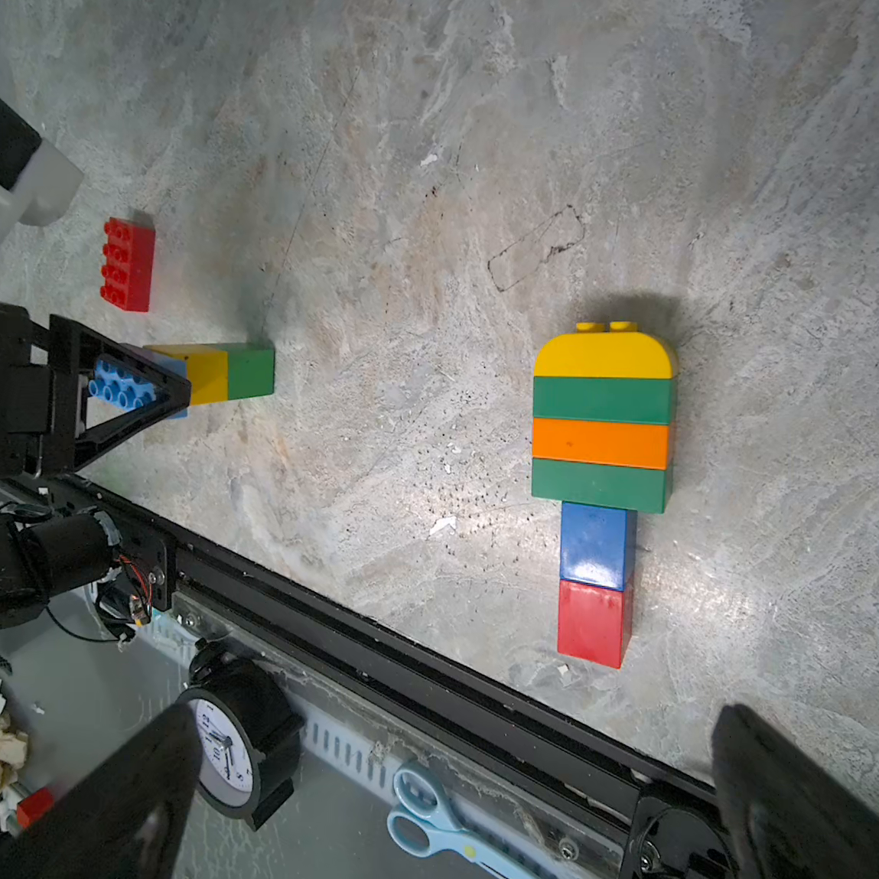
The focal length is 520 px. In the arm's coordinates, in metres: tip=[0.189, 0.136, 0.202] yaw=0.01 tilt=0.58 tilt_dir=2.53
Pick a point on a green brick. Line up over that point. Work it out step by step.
Green brick: at (601, 485)
Going straight down, the gripper lands at: (620, 512)
Gap right in the image ≈ -0.010 m
Gap up in the image ≈ 0.012 m
Image right, in the arm's axes = (cos(yaw), sin(yaw)) = (cos(0.01), sin(0.01)) = (1.000, 0.010)
Image up, in the arm's axes = (-sin(yaw), cos(yaw)) = (-0.010, 1.000)
Move = gap right · image right + gap up · image up = -0.010 · (1.000, 0.010) + 0.012 · (-0.010, 1.000) = (-0.010, 0.012) m
Goal = tip + move = (0.189, 0.136) + (-0.010, 0.012) = (0.179, 0.148) m
Distance to move = √((-0.010)² + 0.012²) = 0.016 m
Lined up before moving (within 0.02 m)? 0.016 < 0.02, so yes
